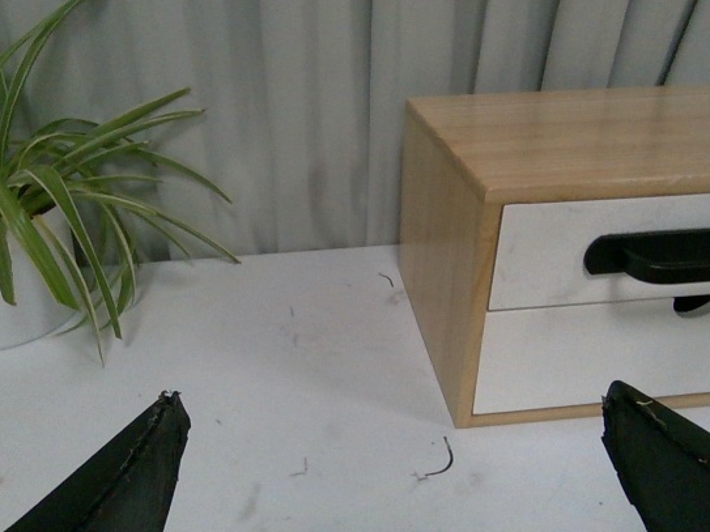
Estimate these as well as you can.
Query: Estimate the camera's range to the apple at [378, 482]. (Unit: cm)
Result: No apple visible.
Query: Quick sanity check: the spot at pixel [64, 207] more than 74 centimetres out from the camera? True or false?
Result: False.
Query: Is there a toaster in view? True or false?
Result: False.
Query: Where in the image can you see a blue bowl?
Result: No blue bowl in view.
